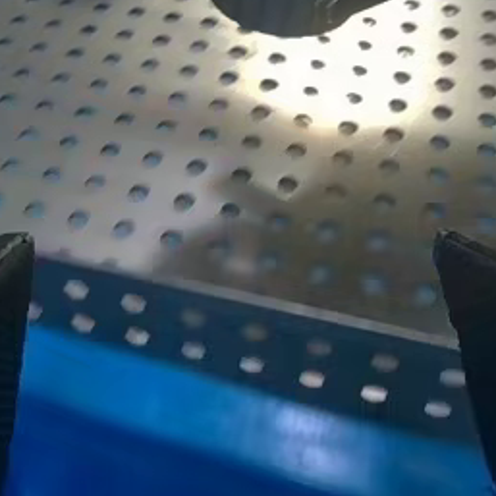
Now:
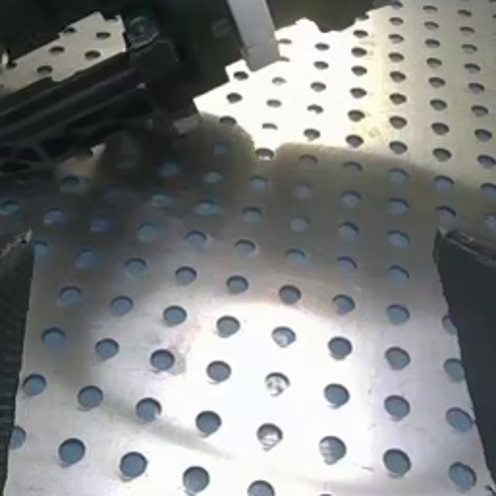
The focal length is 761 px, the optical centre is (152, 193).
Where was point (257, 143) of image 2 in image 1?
out of view
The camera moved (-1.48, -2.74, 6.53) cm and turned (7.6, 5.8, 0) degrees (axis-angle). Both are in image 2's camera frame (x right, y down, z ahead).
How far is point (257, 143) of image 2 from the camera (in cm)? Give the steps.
Match in image 1: out of view, so can't triangulate
Depth by eye ≈ 25.7 cm
